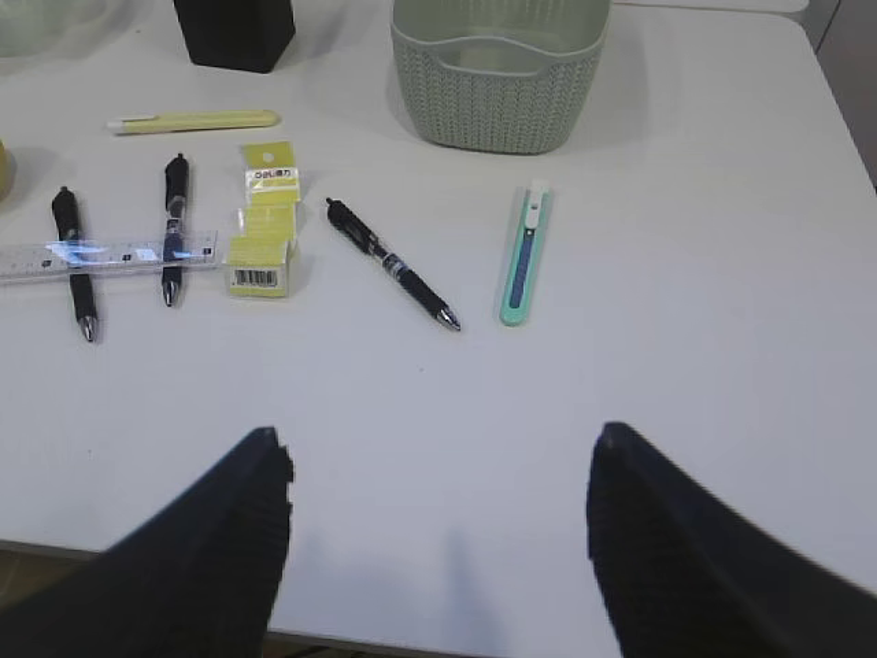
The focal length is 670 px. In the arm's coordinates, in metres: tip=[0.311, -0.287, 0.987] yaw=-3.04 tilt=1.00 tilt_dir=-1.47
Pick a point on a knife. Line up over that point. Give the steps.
Knife: at (521, 252)
Spot straight below the gripper: (425, 625)
Offset right in the image ~ 0.064 m
Offset up in the image ~ 0.224 m
Image right, in the arm's axes = (cos(yaw), sin(yaw)) = (cos(-3.04), sin(-3.04)) = (-0.995, -0.101)
Image up, in the arm's axes = (-sin(yaw), cos(yaw)) = (0.101, -0.995)
Move = offset right * image right + offset up * image up = 0.064 * (-0.995, -0.101) + 0.224 * (0.101, -0.995) = (-0.041, -0.229) m
Target = tip + move = (0.311, -0.287) + (-0.041, -0.229) = (0.270, -0.516) m
Length of the move = sqrt((-0.041)**2 + (-0.229)**2) = 0.233 m
Lined up before the move (within 0.02 m)? 0.233 >= 0.02, so no
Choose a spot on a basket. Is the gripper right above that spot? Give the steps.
Basket: at (500, 70)
Spot straight below the gripper: (425, 625)
Offset right in the image ~ 0.052 m
Offset up in the image ~ 0.330 m
Image right, in the arm's axes = (cos(yaw), sin(yaw)) = (cos(-3.04), sin(-3.04)) = (-0.995, -0.101)
Image up, in the arm's axes = (-sin(yaw), cos(yaw)) = (0.101, -0.995)
Move = offset right * image right + offset up * image up = 0.052 * (-0.995, -0.101) + 0.330 * (0.101, -0.995) = (-0.018, -0.334) m
Target = tip + move = (0.311, -0.287) + (-0.018, -0.334) = (0.293, -0.621) m
Length of the move = sqrt((-0.018)**2 + (-0.334)**2) = 0.334 m
Lined up (within 0.02 m)? 0.334 >= 0.02, so no
